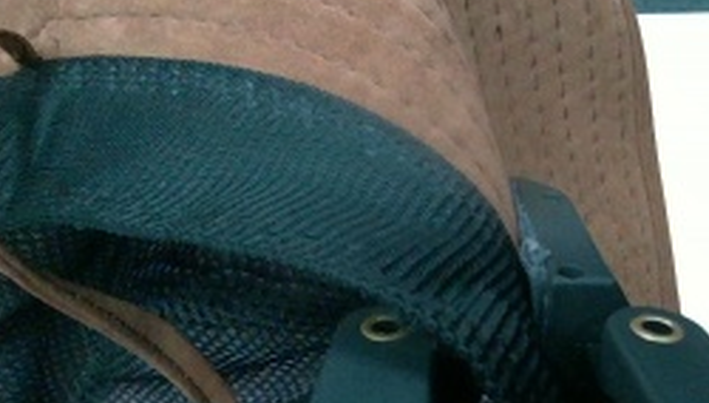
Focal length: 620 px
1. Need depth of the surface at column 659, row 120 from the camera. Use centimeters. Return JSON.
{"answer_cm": 35.5}
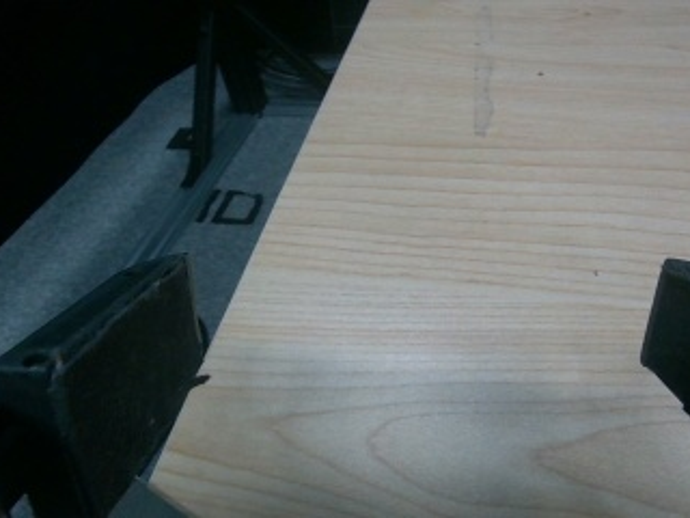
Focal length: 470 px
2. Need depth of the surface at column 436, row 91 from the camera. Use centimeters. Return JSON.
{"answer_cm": 24.5}
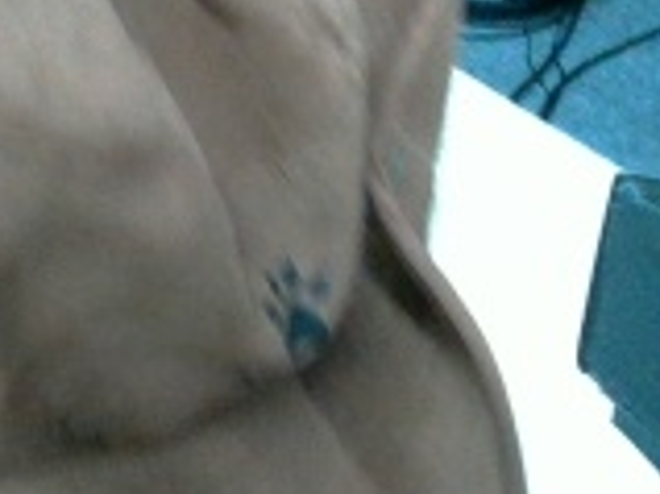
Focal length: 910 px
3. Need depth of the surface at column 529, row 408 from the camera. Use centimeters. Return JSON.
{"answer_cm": 38.7}
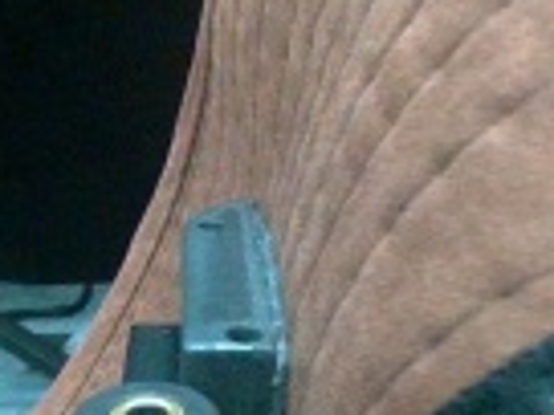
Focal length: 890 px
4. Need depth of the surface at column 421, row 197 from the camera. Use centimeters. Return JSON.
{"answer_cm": 7.3}
